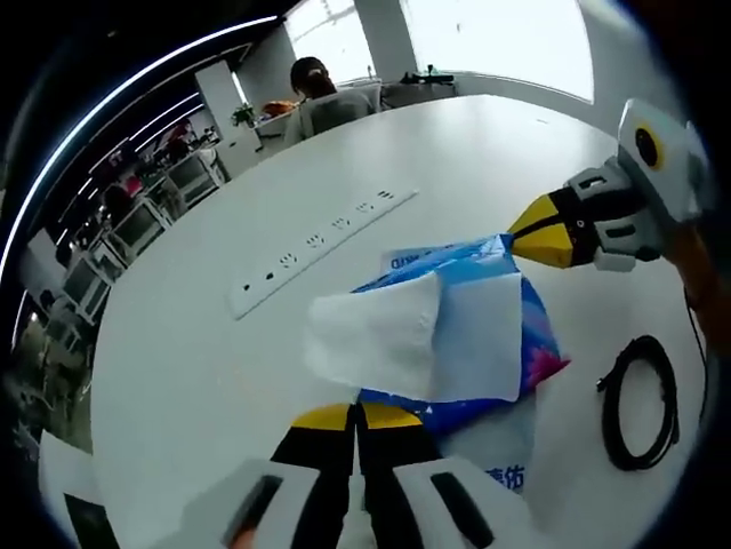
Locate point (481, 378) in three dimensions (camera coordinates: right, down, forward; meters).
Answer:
(0.057, 0.042, 0.099)

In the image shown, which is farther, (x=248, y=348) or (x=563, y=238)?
(x=248, y=348)

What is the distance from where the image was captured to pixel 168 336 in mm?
261

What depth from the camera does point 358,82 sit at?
1.98 metres

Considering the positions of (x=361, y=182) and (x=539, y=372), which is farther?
(x=361, y=182)

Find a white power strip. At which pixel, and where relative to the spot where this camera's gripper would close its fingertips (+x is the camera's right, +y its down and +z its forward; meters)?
(321, 239), offset (-0.049, -0.115, 0.178)

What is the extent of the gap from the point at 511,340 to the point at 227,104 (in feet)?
18.03

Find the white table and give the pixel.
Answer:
(195,366)

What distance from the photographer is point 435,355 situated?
0.331 feet

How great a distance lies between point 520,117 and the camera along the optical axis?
601 millimetres

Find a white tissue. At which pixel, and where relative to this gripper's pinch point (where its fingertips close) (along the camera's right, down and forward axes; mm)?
[384,337], offset (12, -31, -25)

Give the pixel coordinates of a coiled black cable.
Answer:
(637,400)

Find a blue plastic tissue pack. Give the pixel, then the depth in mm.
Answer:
[538,328], 101 mm

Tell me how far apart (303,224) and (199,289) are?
18.9 centimetres

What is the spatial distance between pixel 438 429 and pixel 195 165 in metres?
2.98

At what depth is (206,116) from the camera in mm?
3049

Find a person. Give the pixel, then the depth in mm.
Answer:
(311,93), 888 mm

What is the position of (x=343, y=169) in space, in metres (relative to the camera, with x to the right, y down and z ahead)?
(-0.037, -0.241, 0.441)

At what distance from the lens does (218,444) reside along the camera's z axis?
0.522 ft

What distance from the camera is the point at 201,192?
209.6 centimetres

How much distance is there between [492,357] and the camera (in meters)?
0.10

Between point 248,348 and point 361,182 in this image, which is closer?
point 248,348

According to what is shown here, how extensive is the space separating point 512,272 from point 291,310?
0.20m
